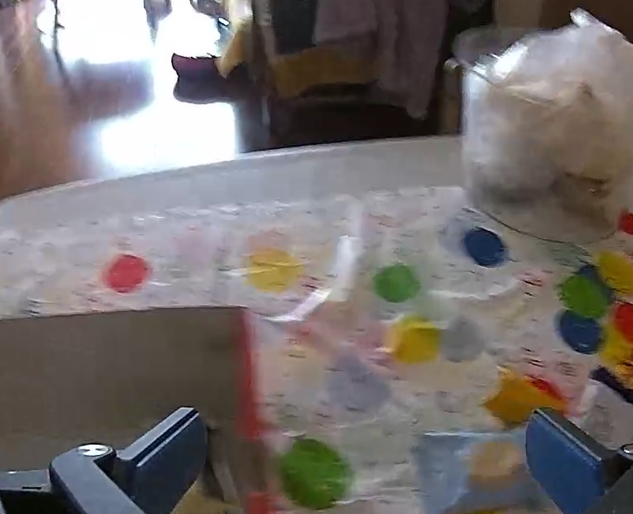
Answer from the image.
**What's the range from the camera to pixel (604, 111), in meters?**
approx. 0.431 meters

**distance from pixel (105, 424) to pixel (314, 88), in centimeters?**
approx. 182.3 centimeters

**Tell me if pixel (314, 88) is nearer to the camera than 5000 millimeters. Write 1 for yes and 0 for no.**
1

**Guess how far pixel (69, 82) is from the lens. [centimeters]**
approx. 273.9 centimeters

